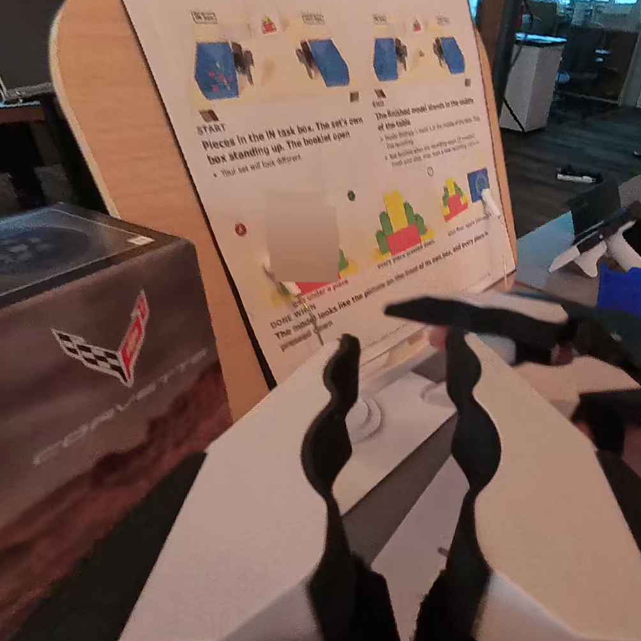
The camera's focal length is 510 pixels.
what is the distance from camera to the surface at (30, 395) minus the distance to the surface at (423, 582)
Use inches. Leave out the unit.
-7.0
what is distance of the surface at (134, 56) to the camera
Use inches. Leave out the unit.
10.7
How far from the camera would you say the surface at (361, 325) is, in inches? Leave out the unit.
13.7
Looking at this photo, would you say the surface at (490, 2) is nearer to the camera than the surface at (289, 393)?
No.
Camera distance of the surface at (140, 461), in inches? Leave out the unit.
7.8
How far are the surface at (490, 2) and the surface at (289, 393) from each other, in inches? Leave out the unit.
182.2
